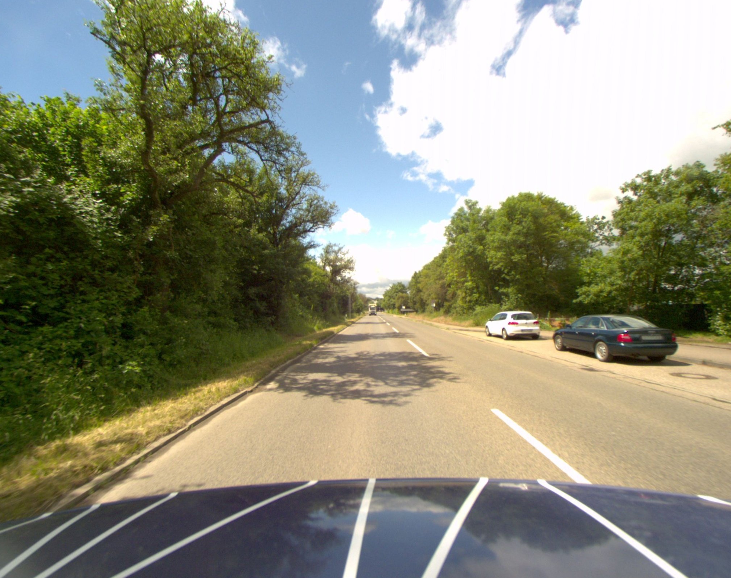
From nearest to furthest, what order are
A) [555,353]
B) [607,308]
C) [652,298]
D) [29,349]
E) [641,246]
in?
[29,349] → [555,353] → [641,246] → [652,298] → [607,308]

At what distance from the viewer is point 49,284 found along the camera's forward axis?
634cm

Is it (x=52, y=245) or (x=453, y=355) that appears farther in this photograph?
(x=453, y=355)

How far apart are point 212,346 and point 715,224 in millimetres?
29630

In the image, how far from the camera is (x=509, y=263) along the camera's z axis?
95.9ft

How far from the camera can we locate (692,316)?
23.8 metres

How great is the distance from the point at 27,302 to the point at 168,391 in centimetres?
292

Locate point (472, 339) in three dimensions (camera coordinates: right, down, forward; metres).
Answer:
(5.91, 2.84, 17.88)

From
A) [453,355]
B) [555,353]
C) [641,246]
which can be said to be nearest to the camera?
[453,355]

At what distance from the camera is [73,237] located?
271 inches

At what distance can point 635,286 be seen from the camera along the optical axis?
72.6 feet

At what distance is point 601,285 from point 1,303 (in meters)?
28.1

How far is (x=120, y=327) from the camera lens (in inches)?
294

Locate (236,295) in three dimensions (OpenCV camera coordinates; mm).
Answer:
(-6117, 350, 15843)

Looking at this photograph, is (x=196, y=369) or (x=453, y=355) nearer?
(x=196, y=369)

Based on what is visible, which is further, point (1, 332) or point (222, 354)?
point (222, 354)

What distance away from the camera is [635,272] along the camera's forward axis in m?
20.9

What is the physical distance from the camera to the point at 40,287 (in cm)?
716

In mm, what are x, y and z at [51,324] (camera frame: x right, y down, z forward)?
(-6895, 814, 7391)

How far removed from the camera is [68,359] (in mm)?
6067

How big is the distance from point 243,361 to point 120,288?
15.6ft

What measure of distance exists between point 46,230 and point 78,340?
2589 mm

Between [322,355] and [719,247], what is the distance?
24.9m
